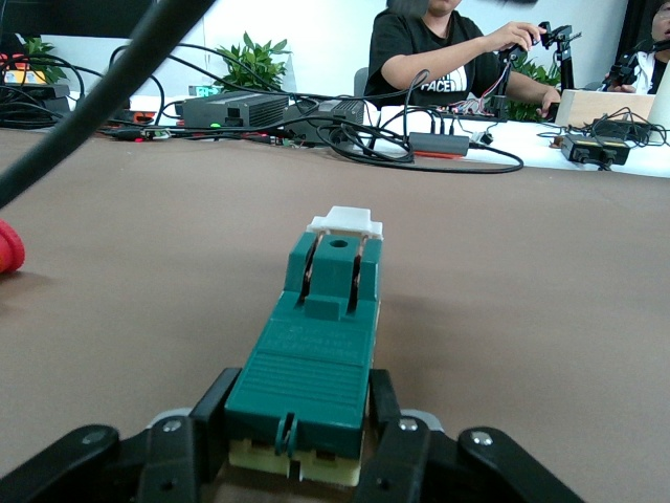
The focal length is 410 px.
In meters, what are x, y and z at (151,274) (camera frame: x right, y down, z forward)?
(-0.117, 0.011, 0.254)

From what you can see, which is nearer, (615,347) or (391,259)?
(615,347)

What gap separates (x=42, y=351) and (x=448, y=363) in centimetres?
18.8

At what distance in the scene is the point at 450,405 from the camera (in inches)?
6.58

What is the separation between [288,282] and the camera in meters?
0.183

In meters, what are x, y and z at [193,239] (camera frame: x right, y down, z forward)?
(-0.108, -0.013, 0.303)

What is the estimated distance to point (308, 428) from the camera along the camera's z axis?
12.3 cm

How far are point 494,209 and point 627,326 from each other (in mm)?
198

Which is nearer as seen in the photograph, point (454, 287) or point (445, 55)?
point (454, 287)

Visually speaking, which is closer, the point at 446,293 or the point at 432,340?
the point at 432,340

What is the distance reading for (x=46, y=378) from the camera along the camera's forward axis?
0.169 metres

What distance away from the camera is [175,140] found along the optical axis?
627 millimetres

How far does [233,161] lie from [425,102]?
1.080 metres

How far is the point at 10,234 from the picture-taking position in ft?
0.758

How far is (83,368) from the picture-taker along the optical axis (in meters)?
0.176

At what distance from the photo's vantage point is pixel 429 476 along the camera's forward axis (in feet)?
0.347

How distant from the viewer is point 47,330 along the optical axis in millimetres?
198

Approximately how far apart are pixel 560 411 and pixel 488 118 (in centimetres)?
111.9

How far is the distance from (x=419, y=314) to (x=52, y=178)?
417 mm

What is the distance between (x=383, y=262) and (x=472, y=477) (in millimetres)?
190

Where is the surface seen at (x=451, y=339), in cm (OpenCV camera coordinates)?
(5.8, 4.2, 20.8)

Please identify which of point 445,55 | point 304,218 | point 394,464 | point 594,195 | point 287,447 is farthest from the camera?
point 445,55

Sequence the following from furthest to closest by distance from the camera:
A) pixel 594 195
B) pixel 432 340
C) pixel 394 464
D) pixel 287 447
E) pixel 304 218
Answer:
pixel 594 195 > pixel 304 218 > pixel 432 340 > pixel 287 447 > pixel 394 464
